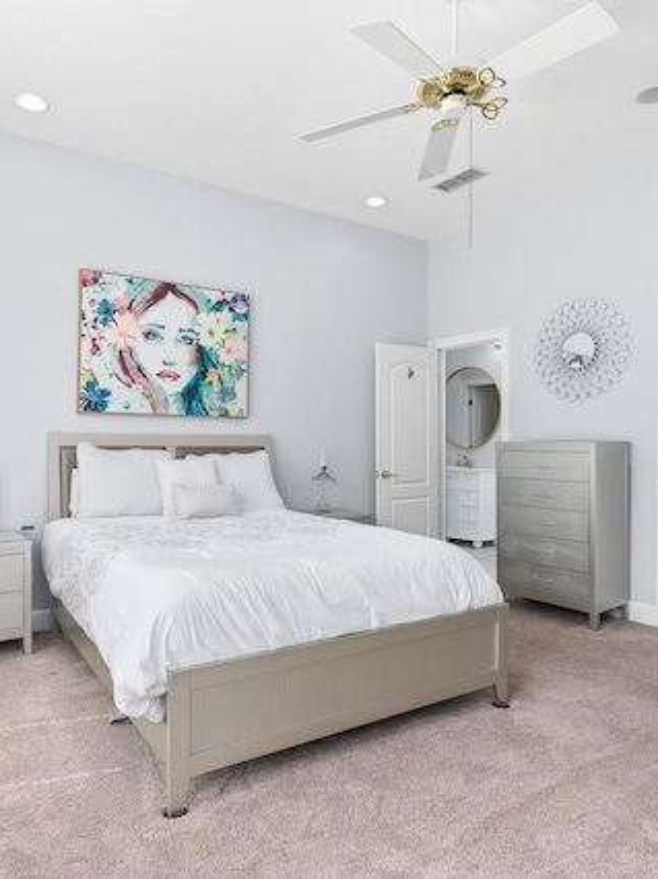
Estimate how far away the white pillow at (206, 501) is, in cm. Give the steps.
Endpoints: (172, 501), (239, 501)
Physical size ≈ 39.0 cm
Apparent size = 239 - 172 = 67 px
Focal length ≈ 640 px
Distance from the camera = focal length · physical size / apparent size = 640 · 39.0 / 67 = 372.5 cm
